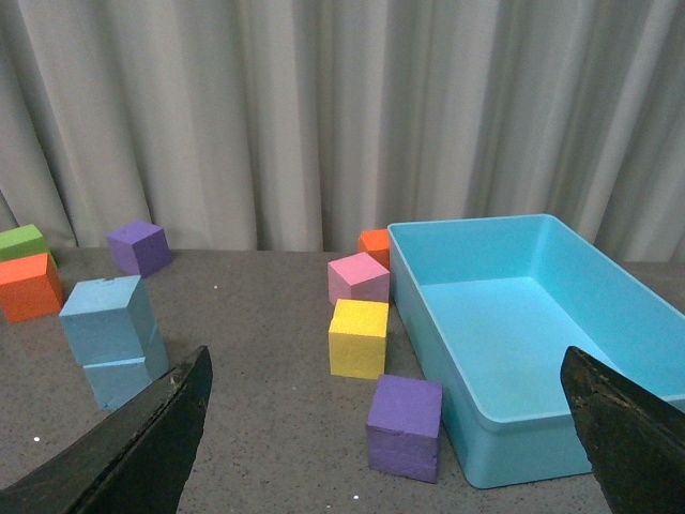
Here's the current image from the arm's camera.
Operator: Compute the lateral displacement of the purple cube @ x=402, y=423 from the center of the fingertips.
Robot: 0.040 m to the right, roughly.
Operator: How far away along the pointing direction is the pink cube @ x=358, y=277 from the gripper fingertips?
Robot: About 0.368 m along the axis.
Operator: How far ahead of the fingertips, in the direction they point, is the purple cube @ x=402, y=423?
Robot: Close to 0.155 m.
